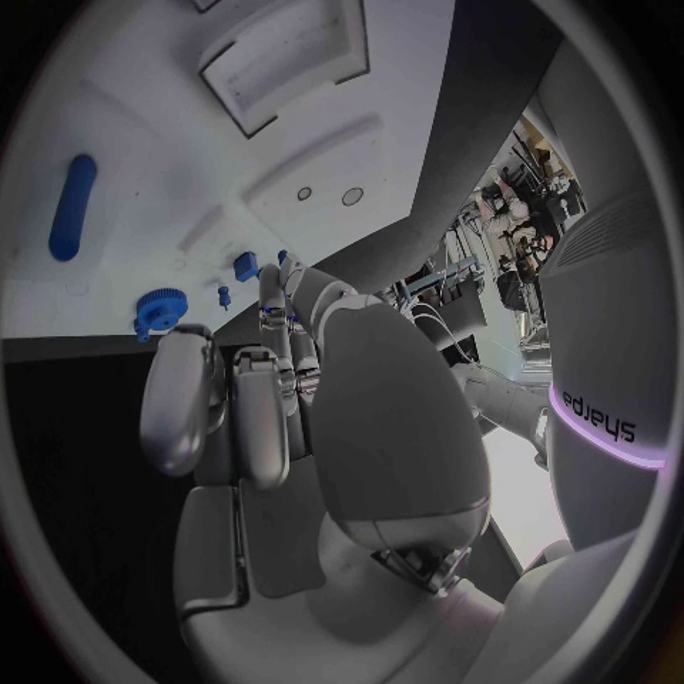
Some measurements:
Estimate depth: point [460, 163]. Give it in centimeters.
Around 17.3 cm
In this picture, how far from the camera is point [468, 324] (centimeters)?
Around 128.5 cm
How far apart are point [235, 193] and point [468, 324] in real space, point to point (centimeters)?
Around 160.3 cm
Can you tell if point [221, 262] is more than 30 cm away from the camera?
No
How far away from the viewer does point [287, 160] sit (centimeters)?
Around 11.1 cm
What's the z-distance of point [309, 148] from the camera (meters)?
Around 0.108 m
